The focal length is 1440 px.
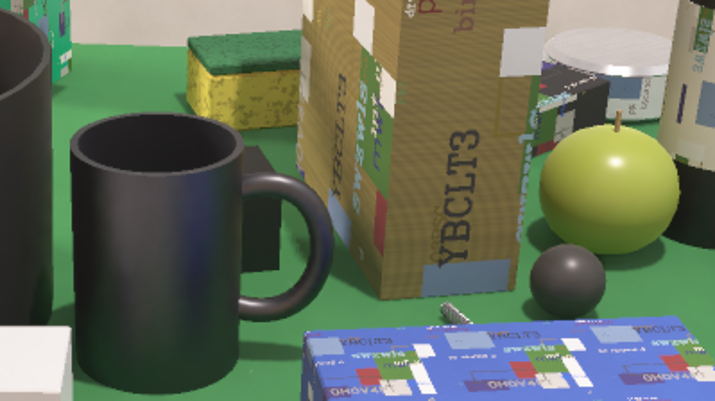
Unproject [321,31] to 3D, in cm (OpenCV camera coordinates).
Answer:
(-1.8, -8.3, 70.8)

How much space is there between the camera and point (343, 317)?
625mm

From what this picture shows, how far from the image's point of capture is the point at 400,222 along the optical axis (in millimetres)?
627

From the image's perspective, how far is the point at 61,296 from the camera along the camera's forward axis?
627 mm

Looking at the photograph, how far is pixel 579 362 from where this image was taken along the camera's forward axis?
1.709 feet

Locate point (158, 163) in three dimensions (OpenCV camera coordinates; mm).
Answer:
(-81, -15, 586)

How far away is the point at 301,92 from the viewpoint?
75.4cm

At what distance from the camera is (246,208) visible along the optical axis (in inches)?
25.41

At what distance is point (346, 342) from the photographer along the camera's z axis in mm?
523

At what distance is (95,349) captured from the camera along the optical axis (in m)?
0.557

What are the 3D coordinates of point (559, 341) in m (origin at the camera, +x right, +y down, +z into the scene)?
(0.073, 0.051, 0.534)

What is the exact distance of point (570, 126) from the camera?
825mm
